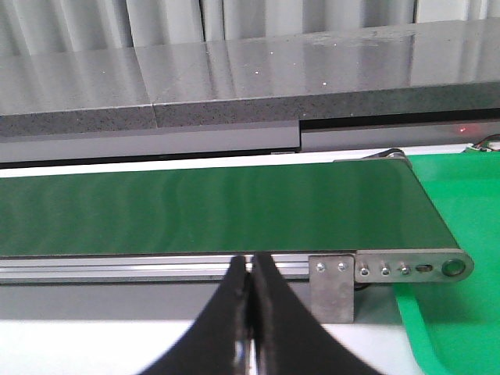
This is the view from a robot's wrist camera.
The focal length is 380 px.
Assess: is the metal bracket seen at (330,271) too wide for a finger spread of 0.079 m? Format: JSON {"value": false}
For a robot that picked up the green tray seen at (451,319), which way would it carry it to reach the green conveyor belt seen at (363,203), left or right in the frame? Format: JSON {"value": "left"}
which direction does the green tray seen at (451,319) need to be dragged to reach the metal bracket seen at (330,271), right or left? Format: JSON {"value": "left"}
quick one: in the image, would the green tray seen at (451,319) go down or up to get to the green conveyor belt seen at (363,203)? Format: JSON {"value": "up"}
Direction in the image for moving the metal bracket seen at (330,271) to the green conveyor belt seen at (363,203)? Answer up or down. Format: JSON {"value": "up"}
